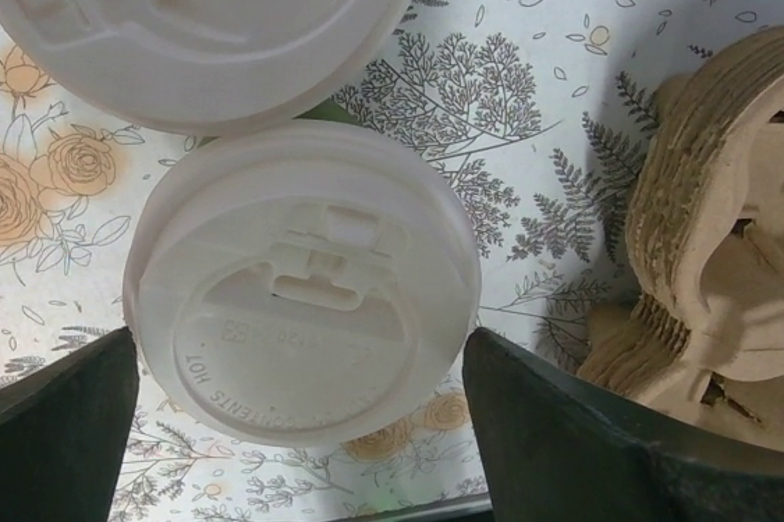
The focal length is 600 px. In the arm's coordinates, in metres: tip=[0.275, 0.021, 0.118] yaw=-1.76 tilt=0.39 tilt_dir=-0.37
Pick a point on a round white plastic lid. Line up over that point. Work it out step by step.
Round white plastic lid: pixel (204, 27)
Spot straight below the gripper: (299, 341)
Offset right in the image: about -0.017 m
Offset up in the image: about 0.073 m
Image right, in the arm's axes = (cos(yaw), sin(yaw)) = (cos(-1.76), sin(-1.76)) = (-0.188, -0.982)
Image up, in the arm's axes = (-sin(yaw), cos(yaw)) = (0.982, -0.188)
Move = offset right * image right + offset up * image up = -0.017 * (-0.188, -0.982) + 0.073 * (0.982, -0.188) = (0.075, 0.003) m
New position = tip + move = (0.275, 0.021) + (0.075, 0.003) = (0.350, 0.024) m
Length of the move = sqrt(0.075^2 + 0.003^2) = 0.075 m
Lined up before moving (within 0.02 m)? 0.075 >= 0.02, so no
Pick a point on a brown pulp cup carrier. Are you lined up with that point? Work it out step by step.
Brown pulp cup carrier: pixel (774, 330)
Spot straight below the gripper: (299, 341)
Offset right in the image: about 0.178 m
Offset up in the image: about -0.038 m
Image right, in the arm's axes = (cos(yaw), sin(yaw)) = (cos(-1.76), sin(-1.76)) = (-0.188, -0.982)
Image up, in the arm's axes = (-sin(yaw), cos(yaw)) = (0.982, -0.188)
Move = offset right * image right + offset up * image up = 0.178 * (-0.188, -0.982) + (-0.038) * (0.982, -0.188) = (-0.071, -0.168) m
New position = tip + move = (0.275, 0.021) + (-0.071, -0.168) = (0.204, -0.147) m
Length of the move = sqrt((-0.071)^2 + (-0.168)^2) = 0.182 m
Lined up (within 0.02 m)? 0.182 >= 0.02, so no
